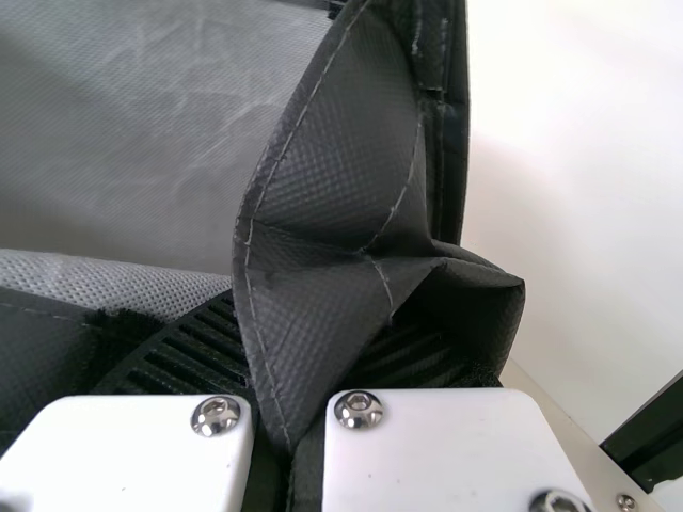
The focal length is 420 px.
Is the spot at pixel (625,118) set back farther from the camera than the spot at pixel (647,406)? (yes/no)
no
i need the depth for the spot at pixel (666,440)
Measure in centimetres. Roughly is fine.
27cm, roughly.
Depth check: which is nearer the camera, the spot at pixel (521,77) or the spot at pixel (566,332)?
The spot at pixel (521,77) is closer.
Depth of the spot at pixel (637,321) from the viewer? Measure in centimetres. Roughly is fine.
Its depth is about 26cm.
